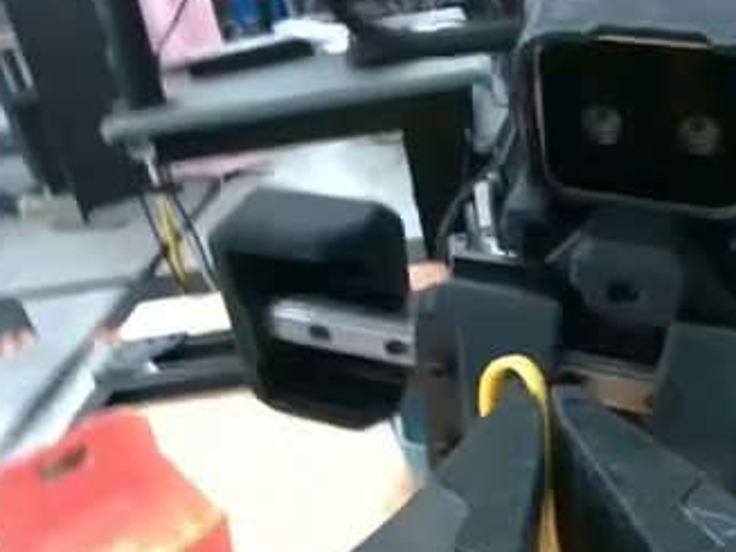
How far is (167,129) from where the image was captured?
0.913 metres

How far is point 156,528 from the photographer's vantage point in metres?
0.473

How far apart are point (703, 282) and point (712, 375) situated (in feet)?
0.084

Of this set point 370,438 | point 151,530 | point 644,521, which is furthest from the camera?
point 370,438

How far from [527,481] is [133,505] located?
0.468 m

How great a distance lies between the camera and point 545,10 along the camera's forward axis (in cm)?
12.8

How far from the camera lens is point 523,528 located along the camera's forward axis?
63mm

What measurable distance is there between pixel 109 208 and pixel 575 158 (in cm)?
406.4

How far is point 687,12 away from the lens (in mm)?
116

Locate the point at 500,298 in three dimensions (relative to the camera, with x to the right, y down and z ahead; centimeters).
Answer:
(2.6, 0.4, 13.9)

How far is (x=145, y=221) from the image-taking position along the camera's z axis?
379.2cm

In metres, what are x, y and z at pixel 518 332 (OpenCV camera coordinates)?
(0.029, 0.011, 0.138)

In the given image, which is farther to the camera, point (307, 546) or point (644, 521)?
point (307, 546)

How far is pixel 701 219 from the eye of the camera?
14.3 centimetres

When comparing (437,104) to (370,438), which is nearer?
(370,438)

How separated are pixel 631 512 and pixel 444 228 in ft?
2.550

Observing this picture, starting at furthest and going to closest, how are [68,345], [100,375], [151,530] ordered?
[68,345] > [100,375] > [151,530]

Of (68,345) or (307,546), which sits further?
(68,345)

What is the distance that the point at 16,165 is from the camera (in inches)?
179.92

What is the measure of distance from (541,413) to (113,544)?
0.442m

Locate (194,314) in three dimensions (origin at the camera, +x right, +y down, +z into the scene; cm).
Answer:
(-15.8, 3.6, 71.3)

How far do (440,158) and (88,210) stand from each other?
329.9cm

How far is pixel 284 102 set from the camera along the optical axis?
0.886 meters
